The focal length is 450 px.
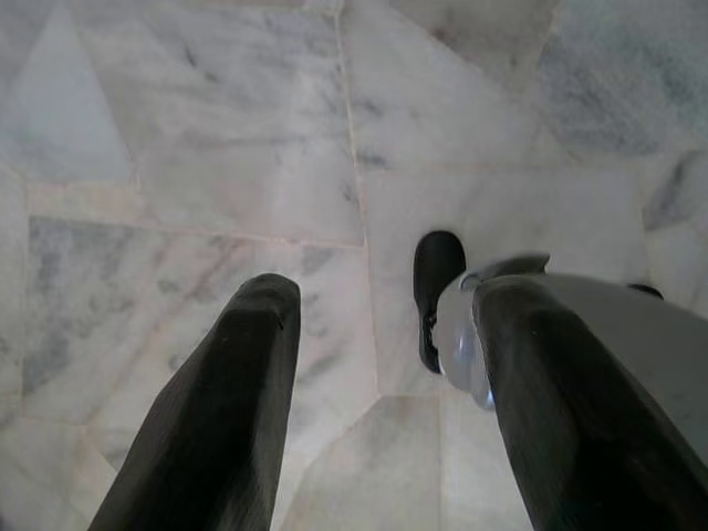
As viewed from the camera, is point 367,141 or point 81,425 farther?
point 81,425

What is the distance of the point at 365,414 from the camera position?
65.5 centimetres

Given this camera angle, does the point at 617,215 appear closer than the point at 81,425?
Yes

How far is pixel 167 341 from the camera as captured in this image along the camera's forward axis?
0.67m

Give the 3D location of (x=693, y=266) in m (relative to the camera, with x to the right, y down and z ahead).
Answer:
(0.450, 0.000, 0.611)

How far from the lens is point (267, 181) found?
2.083 feet

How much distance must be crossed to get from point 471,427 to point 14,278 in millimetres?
716

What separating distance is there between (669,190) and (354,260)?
43.3 cm

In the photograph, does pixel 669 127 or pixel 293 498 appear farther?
pixel 293 498

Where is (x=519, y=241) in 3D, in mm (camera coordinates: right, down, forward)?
(218, -33, 620)

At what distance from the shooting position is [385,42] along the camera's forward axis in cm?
60.8

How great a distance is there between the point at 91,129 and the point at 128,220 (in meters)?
0.14

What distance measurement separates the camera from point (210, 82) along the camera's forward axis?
2.063 feet

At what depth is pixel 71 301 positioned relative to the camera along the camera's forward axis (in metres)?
0.68

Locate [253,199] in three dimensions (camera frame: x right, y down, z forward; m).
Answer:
(-0.150, -0.093, 0.639)

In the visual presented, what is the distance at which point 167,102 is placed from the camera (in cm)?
63.6

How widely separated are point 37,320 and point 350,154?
53.7cm

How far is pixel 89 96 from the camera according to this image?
0.65m

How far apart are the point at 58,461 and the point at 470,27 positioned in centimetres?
88.4

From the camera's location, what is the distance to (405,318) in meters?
0.64

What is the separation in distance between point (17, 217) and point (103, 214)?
0.456 feet
